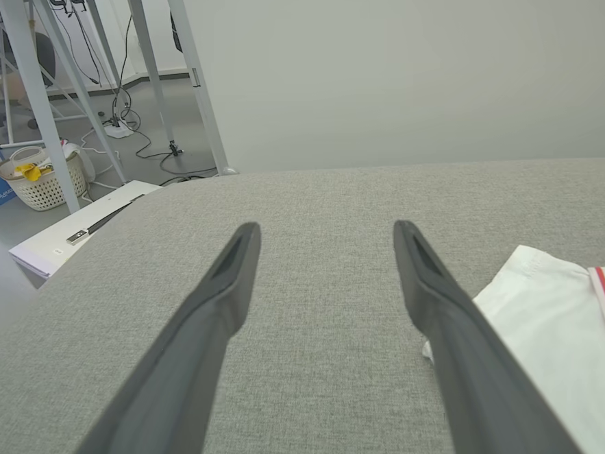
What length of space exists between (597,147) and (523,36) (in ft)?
0.78

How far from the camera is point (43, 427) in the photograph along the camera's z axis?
0.19 m

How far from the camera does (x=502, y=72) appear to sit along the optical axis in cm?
49.1

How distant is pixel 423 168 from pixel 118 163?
3.721 ft

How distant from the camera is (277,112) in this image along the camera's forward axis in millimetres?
606

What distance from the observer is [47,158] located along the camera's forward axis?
3.824ft

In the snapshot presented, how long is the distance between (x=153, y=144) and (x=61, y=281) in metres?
1.34

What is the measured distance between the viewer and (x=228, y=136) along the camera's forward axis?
2.149 ft

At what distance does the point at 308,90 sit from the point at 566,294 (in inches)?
19.14

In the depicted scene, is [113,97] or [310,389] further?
[113,97]

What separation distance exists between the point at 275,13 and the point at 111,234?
407 mm

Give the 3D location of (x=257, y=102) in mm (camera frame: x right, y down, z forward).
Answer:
(-81, -228, 601)

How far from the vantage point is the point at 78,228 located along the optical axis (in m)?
0.71

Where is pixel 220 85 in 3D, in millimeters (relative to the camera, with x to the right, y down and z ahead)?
(-149, -257, 595)

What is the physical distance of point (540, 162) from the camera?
36.9 cm

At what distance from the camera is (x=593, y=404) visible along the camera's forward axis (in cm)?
15.9

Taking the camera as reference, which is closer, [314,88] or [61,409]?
[61,409]

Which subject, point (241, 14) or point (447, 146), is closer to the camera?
point (241, 14)

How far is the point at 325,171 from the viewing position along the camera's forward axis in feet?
1.37

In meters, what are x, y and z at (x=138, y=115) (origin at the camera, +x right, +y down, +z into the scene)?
(-0.940, -0.641, 1.897)

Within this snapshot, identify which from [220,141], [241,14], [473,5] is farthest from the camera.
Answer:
[220,141]

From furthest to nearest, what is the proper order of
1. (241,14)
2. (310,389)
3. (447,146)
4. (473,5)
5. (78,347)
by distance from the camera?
1. (447,146)
2. (241,14)
3. (473,5)
4. (78,347)
5. (310,389)

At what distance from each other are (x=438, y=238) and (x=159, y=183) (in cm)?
112.7
